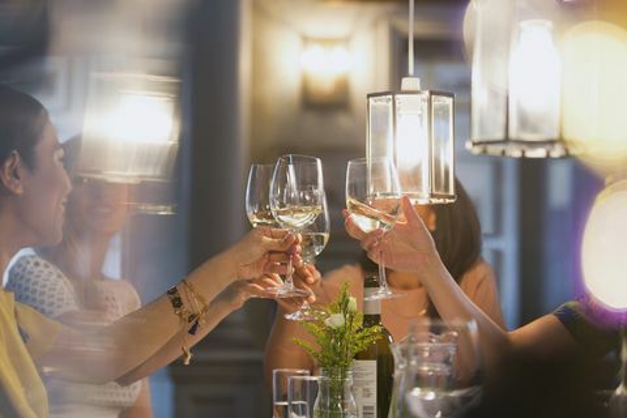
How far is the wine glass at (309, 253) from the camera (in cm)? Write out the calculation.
Edge pixels: (324, 195), (299, 320)
True span ≈ 21.0 cm
Span in pixels = sqrt((324 - 299)^2 + (320 - 195)^2) = 127 px
Focal length ≈ 1720 px
Depth = focal length * true span / span in pixels = 1720 * 21.0 / 127 = 284.4 cm
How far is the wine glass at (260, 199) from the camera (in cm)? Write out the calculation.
Edge pixels: (258, 163), (261, 225)
True span ≈ 10.4 cm
Span in pixels = sqrt((261 - 258)^2 + (225 - 163)^2) = 62 px
Depth = focal length * true span / span in pixels = 1720 * 10.4 / 62 = 288.5 cm
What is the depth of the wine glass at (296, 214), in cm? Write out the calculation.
Edge pixels: (293, 154), (293, 295)
True span ≈ 22.9 cm
Span in pixels = 295 - 154 = 141 px
Depth = focal length * true span / span in pixels = 1720 * 22.9 / 141 = 279.3 cm
